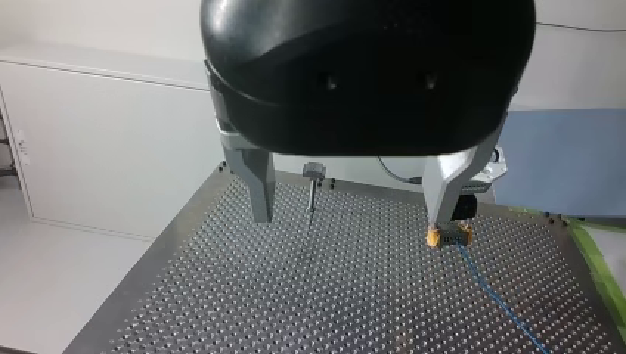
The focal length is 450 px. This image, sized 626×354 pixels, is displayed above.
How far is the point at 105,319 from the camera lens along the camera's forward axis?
637mm

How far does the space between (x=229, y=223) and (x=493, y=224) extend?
56.3cm

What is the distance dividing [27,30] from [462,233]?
1.85m

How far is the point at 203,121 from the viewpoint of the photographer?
61.57 inches

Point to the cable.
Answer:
(511, 314)

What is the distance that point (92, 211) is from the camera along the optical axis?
185.5cm

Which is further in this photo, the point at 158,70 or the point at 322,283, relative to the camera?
the point at 158,70

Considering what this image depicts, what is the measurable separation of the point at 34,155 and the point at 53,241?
35.6cm

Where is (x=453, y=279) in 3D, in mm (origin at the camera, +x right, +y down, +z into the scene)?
(240, 157, 795)

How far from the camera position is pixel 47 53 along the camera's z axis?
5.379ft

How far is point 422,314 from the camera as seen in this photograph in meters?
0.71

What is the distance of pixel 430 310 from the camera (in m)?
0.72

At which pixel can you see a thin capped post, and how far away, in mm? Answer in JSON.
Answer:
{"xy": [315, 183], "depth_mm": 910}

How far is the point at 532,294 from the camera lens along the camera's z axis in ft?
2.57

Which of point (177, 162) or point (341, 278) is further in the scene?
point (177, 162)

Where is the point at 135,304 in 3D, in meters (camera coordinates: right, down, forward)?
(-0.270, 0.168, 0.666)

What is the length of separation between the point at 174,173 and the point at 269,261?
1.03 m

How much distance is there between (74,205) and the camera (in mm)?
1852

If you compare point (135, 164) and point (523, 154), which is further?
point (135, 164)
